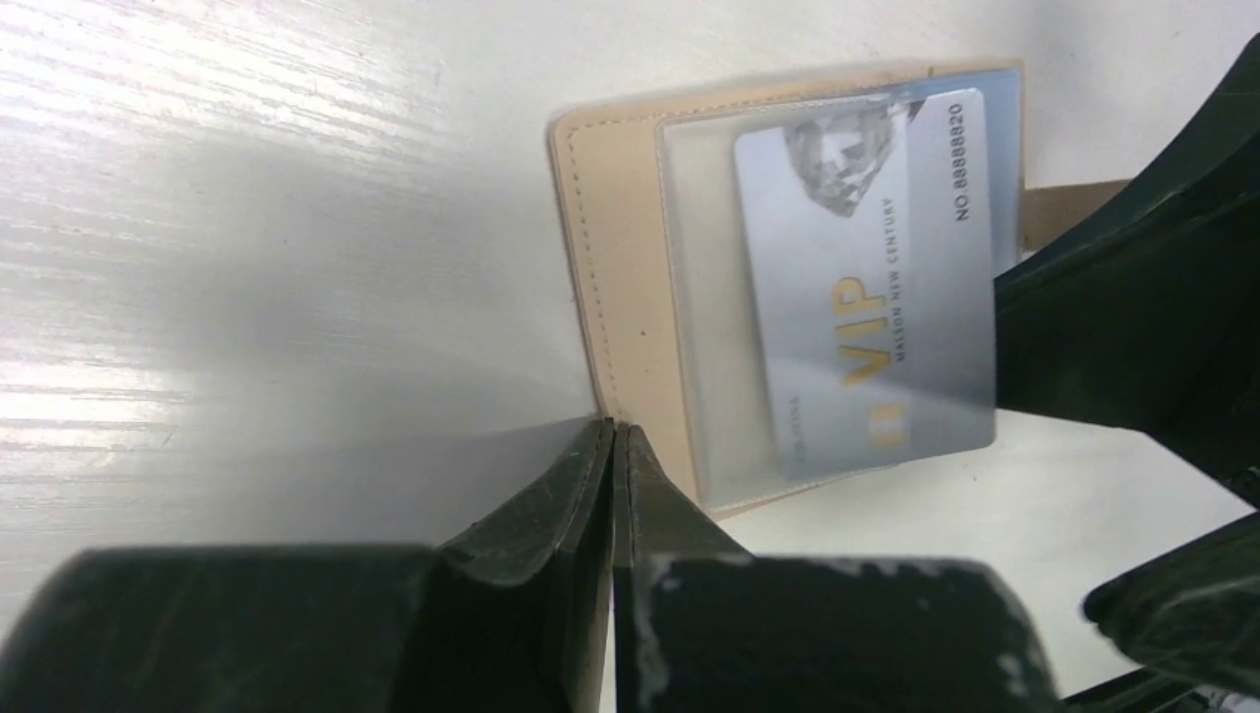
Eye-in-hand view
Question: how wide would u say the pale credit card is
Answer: Approximately 55 millimeters

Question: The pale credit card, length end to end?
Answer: Approximately 88 millimeters

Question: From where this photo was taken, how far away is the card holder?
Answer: Approximately 139 millimeters

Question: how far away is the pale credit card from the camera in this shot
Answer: Approximately 146 millimeters

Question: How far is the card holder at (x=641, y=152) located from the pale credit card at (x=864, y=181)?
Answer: Approximately 52 millimeters

